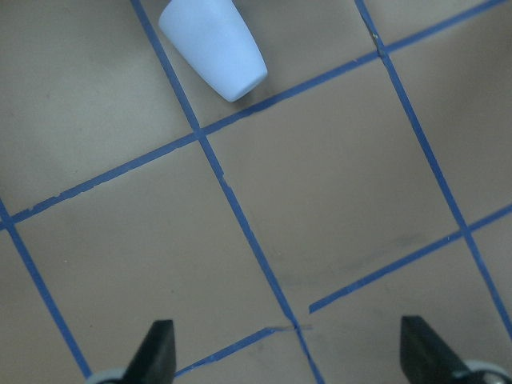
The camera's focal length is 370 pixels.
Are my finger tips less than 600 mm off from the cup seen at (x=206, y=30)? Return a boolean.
True
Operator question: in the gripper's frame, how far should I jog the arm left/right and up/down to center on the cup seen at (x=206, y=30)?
Left: 67 mm, up: 203 mm
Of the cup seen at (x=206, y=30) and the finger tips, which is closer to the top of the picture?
The cup seen at (x=206, y=30)
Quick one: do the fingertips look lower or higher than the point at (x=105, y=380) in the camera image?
Higher
